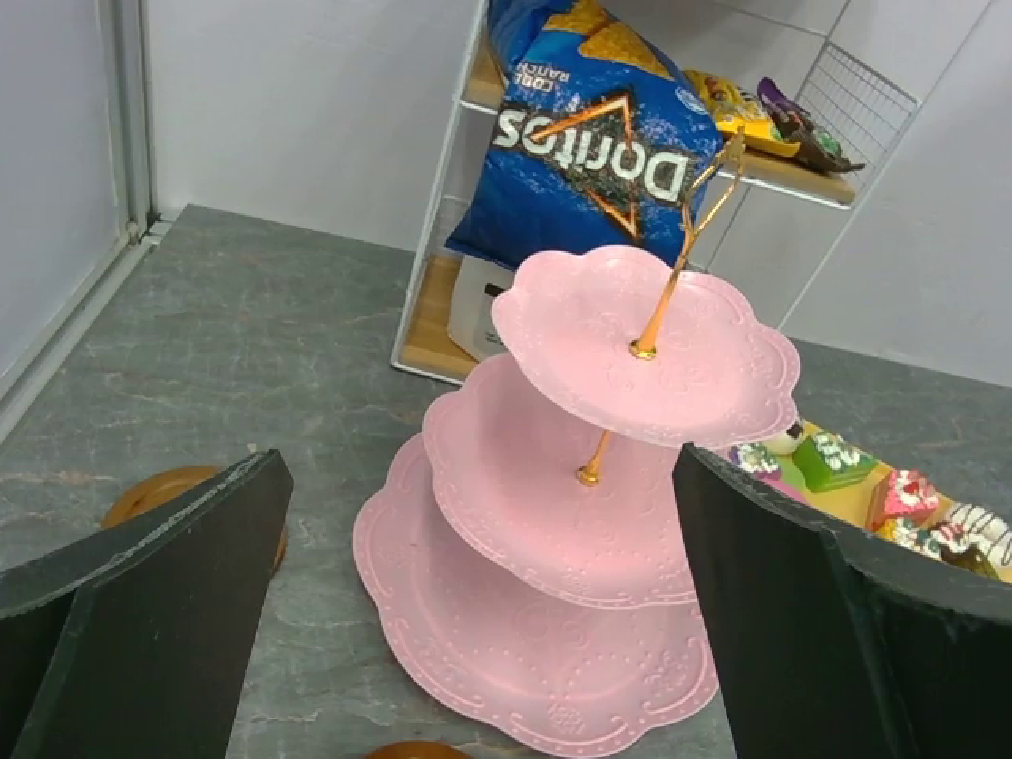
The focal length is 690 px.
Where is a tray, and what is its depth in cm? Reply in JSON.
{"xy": [577, 675], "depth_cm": 42.6}
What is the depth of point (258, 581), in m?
0.128
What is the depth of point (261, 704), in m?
0.371
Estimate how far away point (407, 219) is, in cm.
74.3
